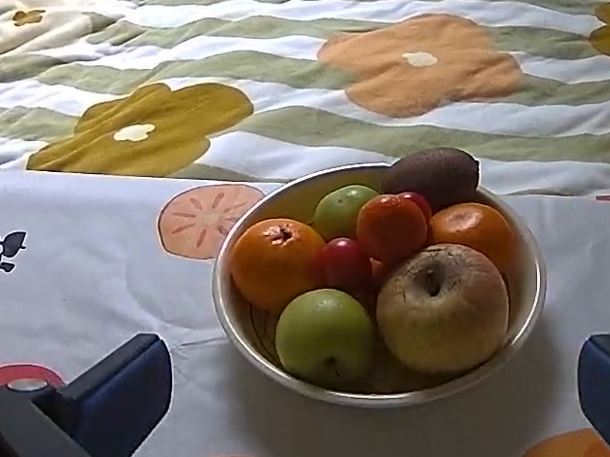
Prompt: quick q: the small red fruit at (394, 227) or the green apple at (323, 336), which is smaller in real life?
a: the green apple b: the small red fruit
Response: b: the small red fruit

Prompt: Which way, left or right, should the kiwi be dragged across the image to reach the green apple?
a: right b: left
Response: b: left

Prompt: From the small red fruit at (394, 227) to the kiwi at (443, 174): what is the 3D move in camera-relative left/right, up/down and forward/back?
a: left 34 millimeters, down 29 millimeters, forward 60 millimeters b: right 34 millimeters, down 29 millimeters, forward 60 millimeters c: right 34 millimeters, up 29 millimeters, forward 60 millimeters d: left 34 millimeters, up 29 millimeters, forward 60 millimeters
Response: c: right 34 millimeters, up 29 millimeters, forward 60 millimeters

Prompt: Vertically in the image, from the small red fruit at (394, 227) to the green apple: up or down?
a: down b: up
Response: a: down

